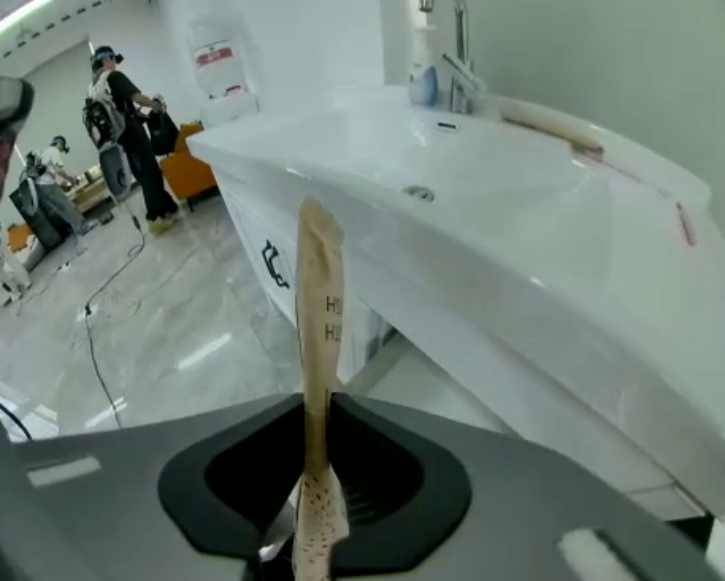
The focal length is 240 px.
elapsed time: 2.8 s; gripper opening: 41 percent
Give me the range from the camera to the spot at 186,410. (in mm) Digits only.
718
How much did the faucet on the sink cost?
The photo doesn't show what the faucet cost, so I can't tell.
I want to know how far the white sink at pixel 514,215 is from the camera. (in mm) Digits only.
390
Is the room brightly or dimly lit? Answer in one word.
Brightly
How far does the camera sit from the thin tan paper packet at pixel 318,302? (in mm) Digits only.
107
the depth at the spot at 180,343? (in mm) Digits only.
907
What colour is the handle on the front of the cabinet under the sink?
The cabinet handle is black.
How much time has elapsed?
The elapsed time is 2.8 s.
